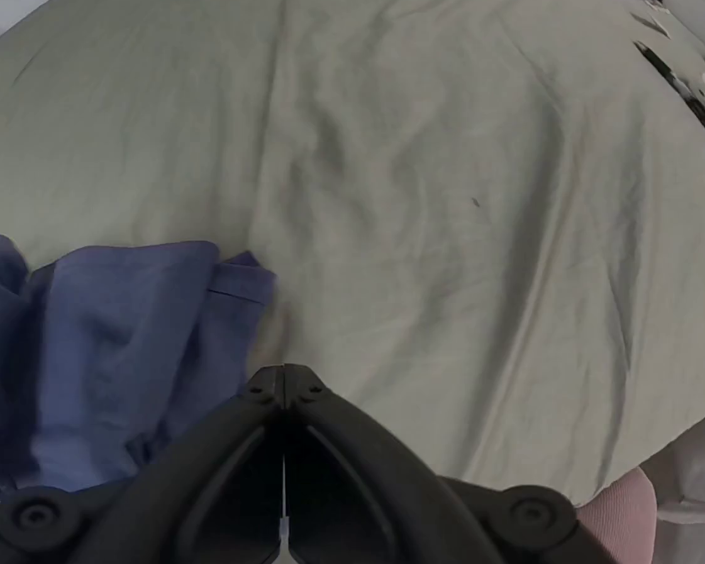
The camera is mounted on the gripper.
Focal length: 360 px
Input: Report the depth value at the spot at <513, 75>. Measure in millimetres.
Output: 238 millimetres
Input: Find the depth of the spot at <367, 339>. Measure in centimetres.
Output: 17.9 centimetres
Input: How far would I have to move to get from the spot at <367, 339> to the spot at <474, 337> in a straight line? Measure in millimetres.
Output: 54 millimetres
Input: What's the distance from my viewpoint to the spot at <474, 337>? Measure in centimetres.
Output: 17.6 centimetres
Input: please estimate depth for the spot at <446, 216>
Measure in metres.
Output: 0.199 metres
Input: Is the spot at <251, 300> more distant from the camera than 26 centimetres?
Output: No
